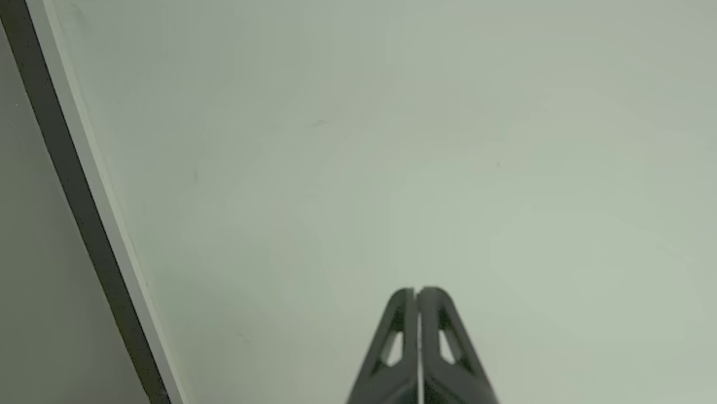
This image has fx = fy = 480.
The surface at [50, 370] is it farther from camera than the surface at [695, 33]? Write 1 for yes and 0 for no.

1

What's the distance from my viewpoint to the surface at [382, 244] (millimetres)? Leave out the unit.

686

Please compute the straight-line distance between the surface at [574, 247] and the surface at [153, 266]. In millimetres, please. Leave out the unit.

630

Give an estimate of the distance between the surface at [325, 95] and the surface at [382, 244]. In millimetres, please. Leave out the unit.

222

